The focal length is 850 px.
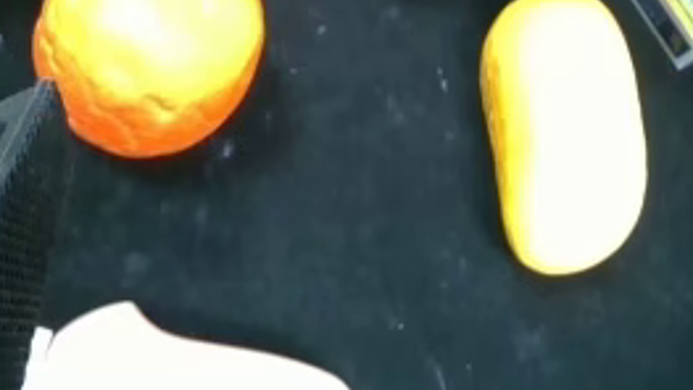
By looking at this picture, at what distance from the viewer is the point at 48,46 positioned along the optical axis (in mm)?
251

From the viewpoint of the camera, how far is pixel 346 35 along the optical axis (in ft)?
1.144

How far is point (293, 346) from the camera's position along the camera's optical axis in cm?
29.8

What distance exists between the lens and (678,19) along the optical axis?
402mm

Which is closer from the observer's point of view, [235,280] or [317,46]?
[235,280]

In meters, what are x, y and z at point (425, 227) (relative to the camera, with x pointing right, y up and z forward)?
(0.030, -0.012, 0.333)

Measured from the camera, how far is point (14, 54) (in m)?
0.294

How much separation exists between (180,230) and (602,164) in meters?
0.157

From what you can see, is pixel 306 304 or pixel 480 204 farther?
pixel 480 204

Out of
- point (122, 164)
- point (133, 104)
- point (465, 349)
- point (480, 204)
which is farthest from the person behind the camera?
point (480, 204)

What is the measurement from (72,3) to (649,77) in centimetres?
27.4

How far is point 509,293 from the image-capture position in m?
0.337

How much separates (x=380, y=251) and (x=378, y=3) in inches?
4.30

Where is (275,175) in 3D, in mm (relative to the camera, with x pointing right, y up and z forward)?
(-27, 8, 317)

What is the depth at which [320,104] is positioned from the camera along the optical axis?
33.3 centimetres

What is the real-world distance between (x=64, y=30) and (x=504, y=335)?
0.639 ft

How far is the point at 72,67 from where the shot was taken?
24.7 cm

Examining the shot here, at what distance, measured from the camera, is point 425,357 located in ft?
1.036

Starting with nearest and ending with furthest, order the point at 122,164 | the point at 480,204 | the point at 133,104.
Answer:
the point at 133,104, the point at 122,164, the point at 480,204

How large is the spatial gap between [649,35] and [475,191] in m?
0.139

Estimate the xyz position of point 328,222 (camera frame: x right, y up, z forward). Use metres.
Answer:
(-0.007, -0.010, 0.318)

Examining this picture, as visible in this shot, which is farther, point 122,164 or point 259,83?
point 259,83

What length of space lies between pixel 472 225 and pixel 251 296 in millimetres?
96
